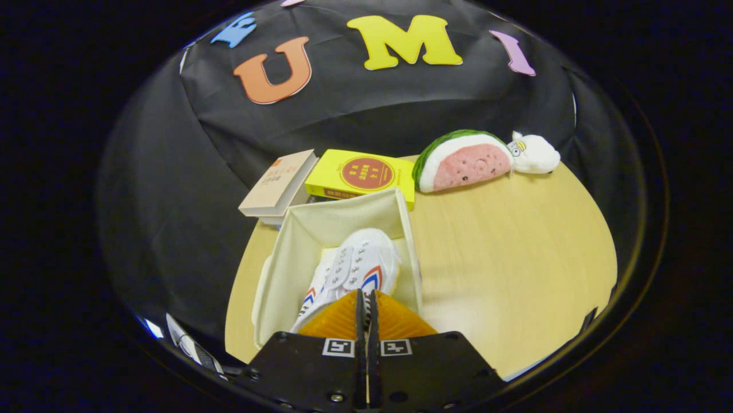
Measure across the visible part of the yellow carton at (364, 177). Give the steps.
Actual size ≈ 25.3 cm
Opposite edges: (312, 170), (414, 185)
Apparent size = √((414 - 312)² + (185 - 170)²) = 103 px
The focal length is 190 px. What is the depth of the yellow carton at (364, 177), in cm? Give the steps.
Depth = focal length × actual size / apparent size = 190 × 25.3 / 103 = 46.7 cm
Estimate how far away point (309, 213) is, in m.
0.275
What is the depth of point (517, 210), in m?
0.346
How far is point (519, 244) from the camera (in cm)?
28.9
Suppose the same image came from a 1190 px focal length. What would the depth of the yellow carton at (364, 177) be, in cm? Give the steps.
Depth = focal length × actual size / apparent size = 1190 × 25.3 / 103 = 292.3 cm
